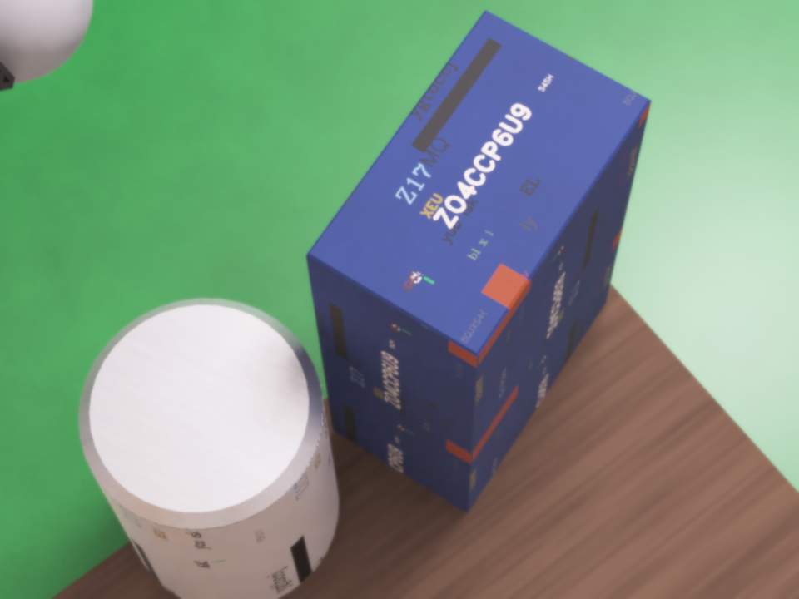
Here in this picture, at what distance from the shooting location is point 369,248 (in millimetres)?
524

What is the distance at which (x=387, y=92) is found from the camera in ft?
2.37

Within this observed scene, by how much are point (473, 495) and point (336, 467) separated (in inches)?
2.06

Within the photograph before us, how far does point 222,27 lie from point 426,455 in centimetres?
21.1

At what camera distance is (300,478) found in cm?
55.2

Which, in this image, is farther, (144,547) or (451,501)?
(451,501)

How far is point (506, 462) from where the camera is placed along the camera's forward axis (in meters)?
0.66

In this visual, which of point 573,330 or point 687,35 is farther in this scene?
point 687,35

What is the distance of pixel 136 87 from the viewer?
724mm

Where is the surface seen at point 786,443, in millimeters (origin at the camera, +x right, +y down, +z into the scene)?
(139, 52, 663)

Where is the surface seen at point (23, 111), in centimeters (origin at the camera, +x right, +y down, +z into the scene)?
(-14.7, -7.4, 72.1)

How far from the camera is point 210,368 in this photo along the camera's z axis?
55.9 cm

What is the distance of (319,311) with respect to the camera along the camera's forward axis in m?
0.56

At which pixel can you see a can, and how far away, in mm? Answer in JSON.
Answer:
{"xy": [213, 449], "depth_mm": 549}

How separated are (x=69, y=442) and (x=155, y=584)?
6.3cm

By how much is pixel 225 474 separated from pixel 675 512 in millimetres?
185

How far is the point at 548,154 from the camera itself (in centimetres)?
53.5

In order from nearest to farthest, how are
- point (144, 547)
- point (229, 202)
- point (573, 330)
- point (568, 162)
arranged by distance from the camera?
point (568, 162), point (144, 547), point (573, 330), point (229, 202)
